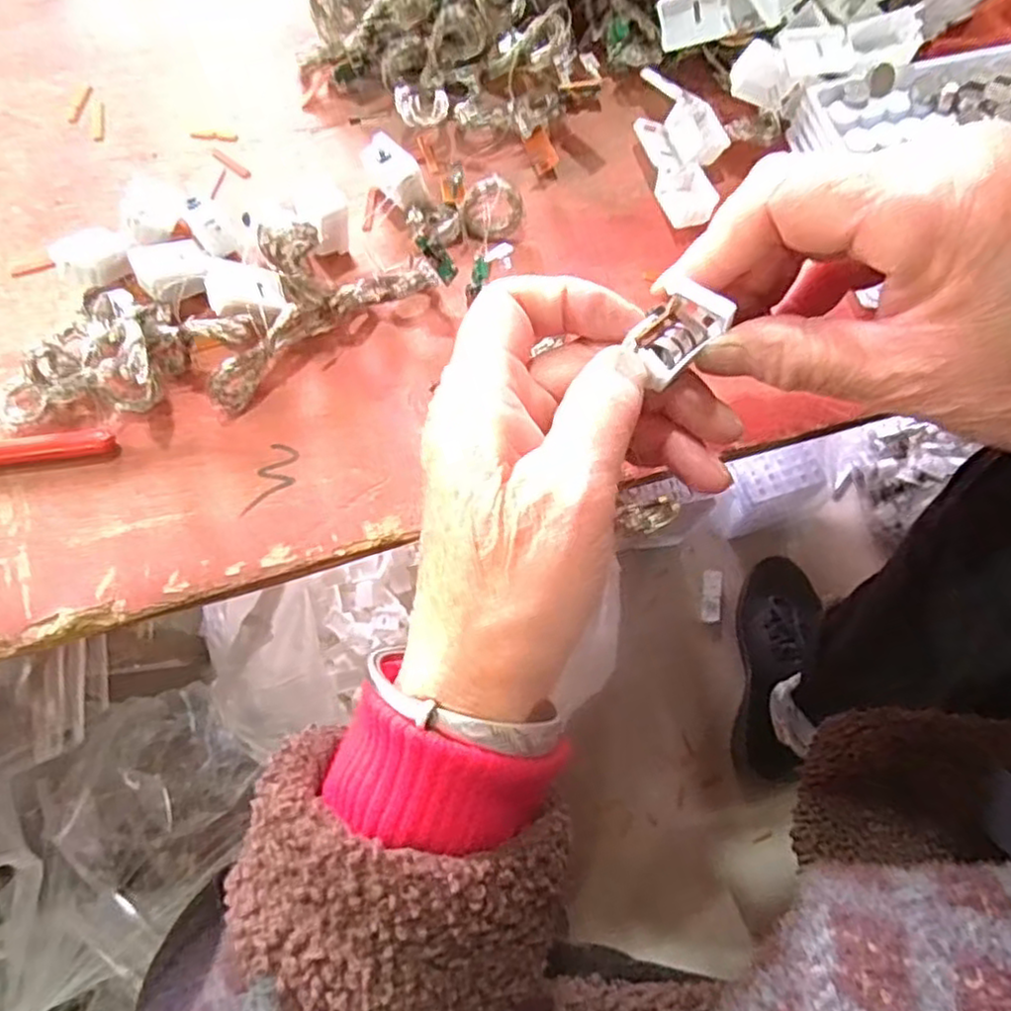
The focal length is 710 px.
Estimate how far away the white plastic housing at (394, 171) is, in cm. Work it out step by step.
Endpoints: (364, 148), (428, 201)
True span ≈ 3.6 cm
Span in the image = sqrt((428 - 364)^2 + (201 - 148)^2) = 83 px
Distance from the camera = focal length * true span / span in the image = 710 * 3.6 / 83 = 30.8 cm
